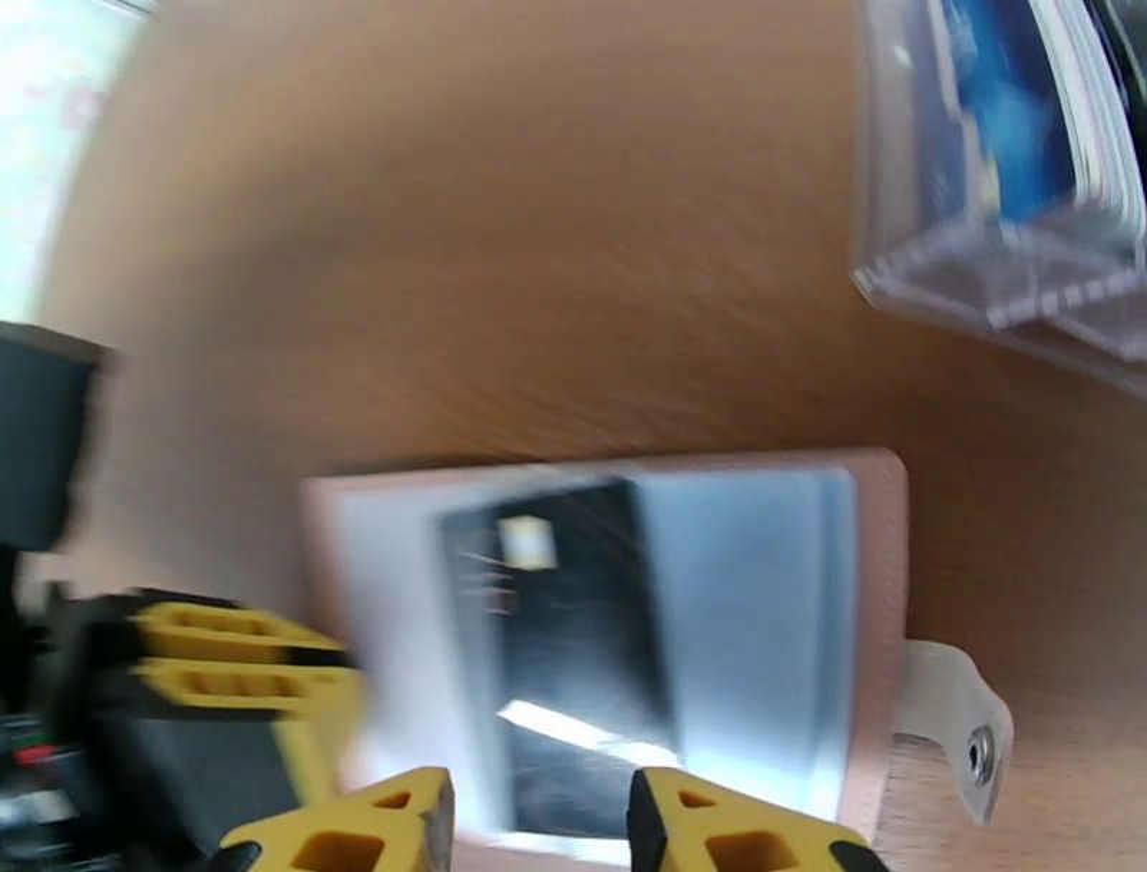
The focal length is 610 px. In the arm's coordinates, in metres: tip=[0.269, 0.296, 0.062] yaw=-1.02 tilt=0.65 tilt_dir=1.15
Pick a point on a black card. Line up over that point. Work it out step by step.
Black card: at (568, 644)
Where the gripper would land: (654, 694)
Offset right in the picture ≈ -0.021 m
Offset up in the picture ≈ 0.011 m
Picture right, in the arm's axes = (cos(yaw), sin(yaw)) = (cos(-1.02), sin(-1.02)) = (0.523, -0.852)
Picture up, in the arm's axes = (-sin(yaw), cos(yaw)) = (0.852, 0.523)
Move = offset right × picture right + offset up × picture up = -0.021 × (0.523, -0.852) + 0.011 × (0.852, 0.523) = (-0.002, 0.024) m
Goal = tip + move = (0.269, 0.296) + (-0.002, 0.024) = (0.267, 0.320) m
Distance to move = √((-0.002)² + 0.024²) = 0.024 m
Lined up before moving (within 0.02 m)? 0.024 ≥ 0.02, so no
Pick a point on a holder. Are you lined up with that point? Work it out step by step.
Holder: at (883, 601)
Where the gripper would land: (654, 694)
Offset right in the picture ≈ 0.051 m
Offset up in the picture ≈ 0.022 m
Picture right, in the arm's axes = (cos(yaw), sin(yaw)) = (cos(-1.02), sin(-1.02)) = (0.523, -0.852)
Picture up, in the arm's axes = (-sin(yaw), cos(yaw)) = (0.852, 0.523)
Move = offset right × picture right + offset up × picture up = 0.051 × (0.523, -0.852) + 0.022 × (0.852, 0.523) = (0.045, -0.032) m
Goal = tip + move = (0.269, 0.296) + (0.045, -0.032) = (0.314, 0.264) m
Distance to move = √(0.045² + (-0.032)²) = 0.055 m
Lined up (within 0.02 m)? 0.055 ≥ 0.02, so no
